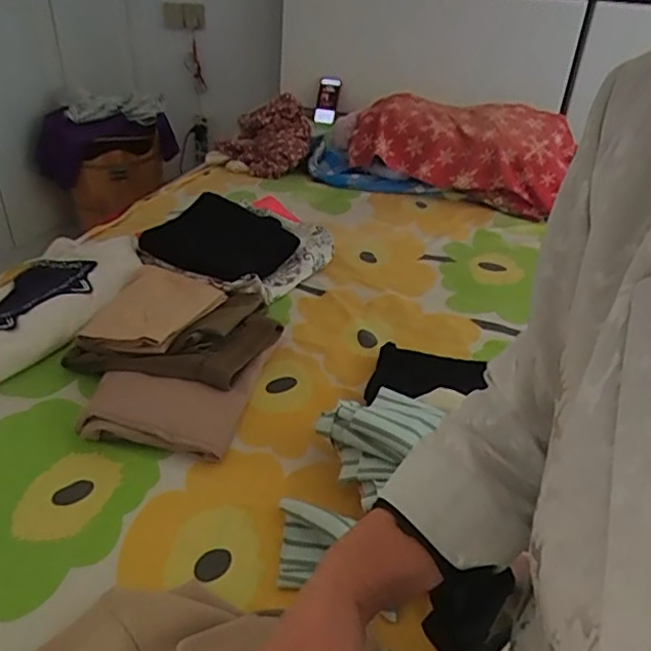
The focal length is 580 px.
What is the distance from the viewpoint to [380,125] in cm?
155.3

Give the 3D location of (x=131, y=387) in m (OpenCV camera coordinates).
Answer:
(-0.262, 0.084, 0.788)

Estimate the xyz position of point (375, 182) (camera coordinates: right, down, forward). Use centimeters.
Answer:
(13.4, -38.7, 157.0)

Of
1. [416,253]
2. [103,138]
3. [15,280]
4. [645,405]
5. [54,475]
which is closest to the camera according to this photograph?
[645,405]

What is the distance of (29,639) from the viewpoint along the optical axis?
1.828ft

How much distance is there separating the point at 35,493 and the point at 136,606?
217mm

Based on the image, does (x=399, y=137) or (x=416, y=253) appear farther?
(x=399, y=137)

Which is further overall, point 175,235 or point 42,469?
point 175,235

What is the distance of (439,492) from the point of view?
0.37m

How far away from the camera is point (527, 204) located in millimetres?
1494

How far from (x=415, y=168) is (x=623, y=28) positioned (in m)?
0.82

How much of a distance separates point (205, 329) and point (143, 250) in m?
0.34

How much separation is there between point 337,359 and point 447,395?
21.6 cm

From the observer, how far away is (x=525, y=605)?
0.38 m

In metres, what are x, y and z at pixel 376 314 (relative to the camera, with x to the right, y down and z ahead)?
(0.094, -0.020, 1.075)

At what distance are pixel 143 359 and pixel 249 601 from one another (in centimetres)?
38.5

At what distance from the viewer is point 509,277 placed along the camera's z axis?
119.9cm

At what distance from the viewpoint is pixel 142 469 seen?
72.1 cm

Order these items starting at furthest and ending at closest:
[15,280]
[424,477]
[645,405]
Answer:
1. [15,280]
2. [424,477]
3. [645,405]

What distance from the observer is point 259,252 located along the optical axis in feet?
4.18

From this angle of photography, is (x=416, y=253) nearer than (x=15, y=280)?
No

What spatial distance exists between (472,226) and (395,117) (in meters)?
0.37

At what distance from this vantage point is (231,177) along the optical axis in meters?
1.66
